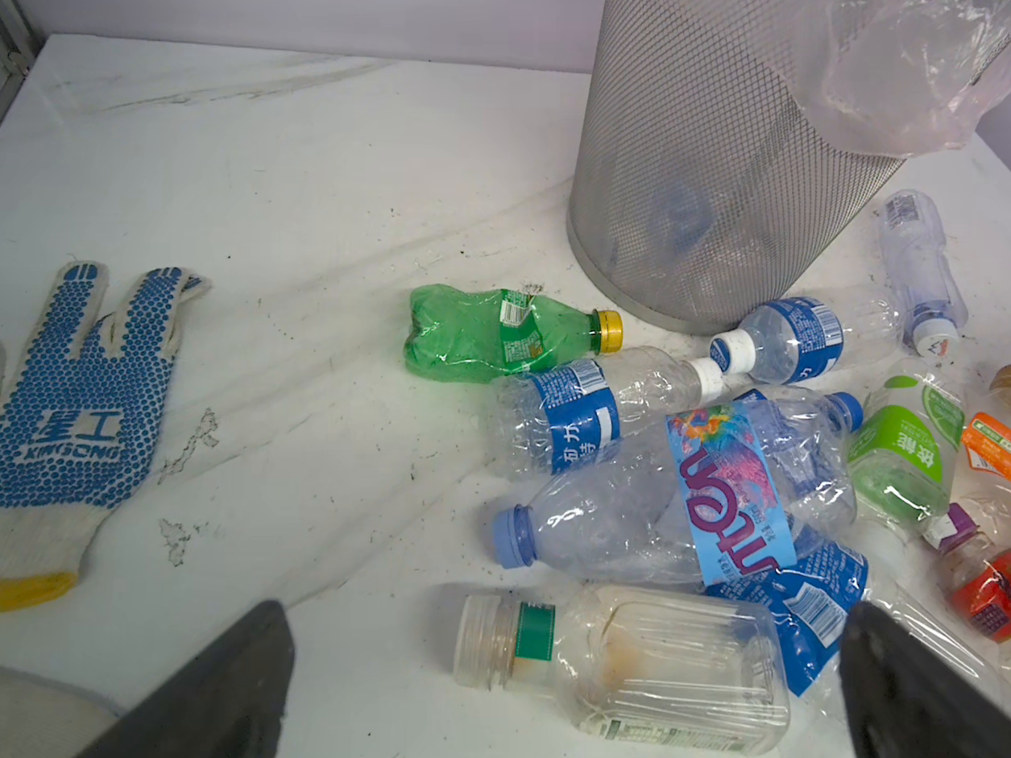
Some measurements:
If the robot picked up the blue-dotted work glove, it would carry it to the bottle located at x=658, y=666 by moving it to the right in the frame.
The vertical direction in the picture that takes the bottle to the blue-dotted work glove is up.
